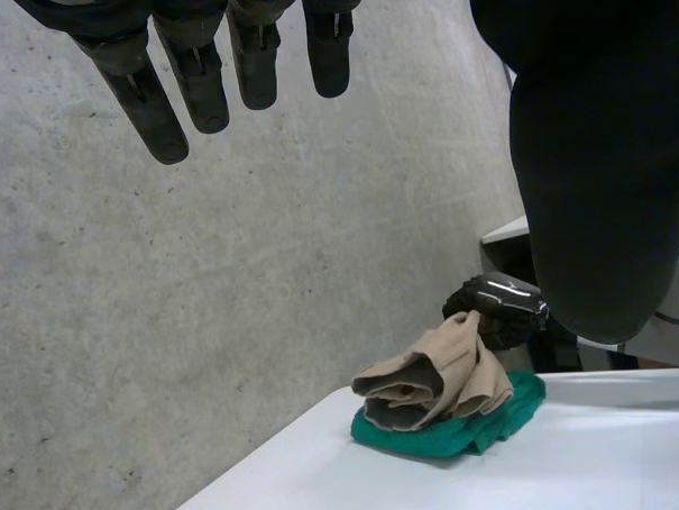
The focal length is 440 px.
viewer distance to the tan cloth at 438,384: 21 inches.
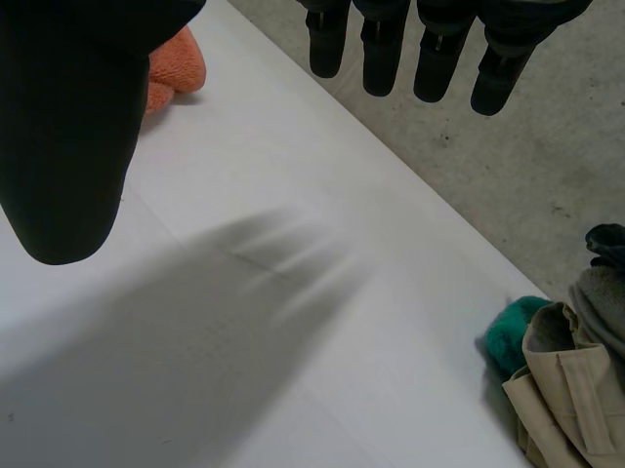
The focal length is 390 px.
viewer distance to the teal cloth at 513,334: 12 inches.
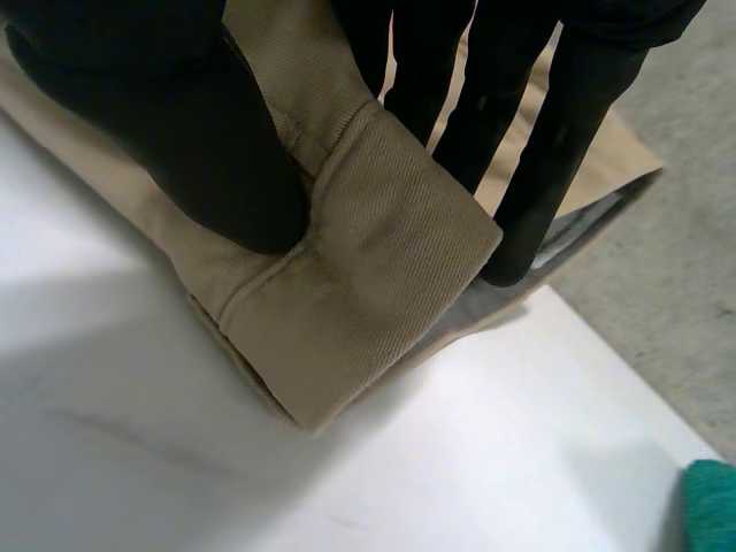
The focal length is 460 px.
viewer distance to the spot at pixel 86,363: 4 inches.
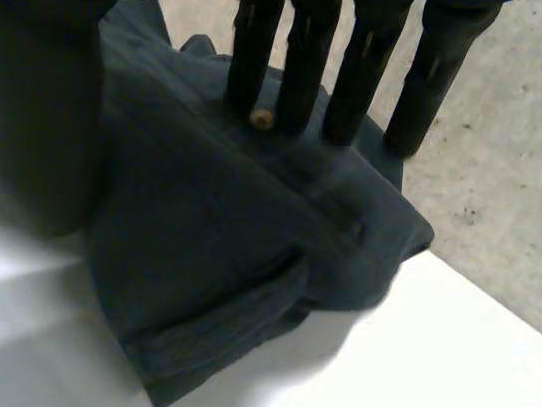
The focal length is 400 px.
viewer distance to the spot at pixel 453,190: 22 inches.
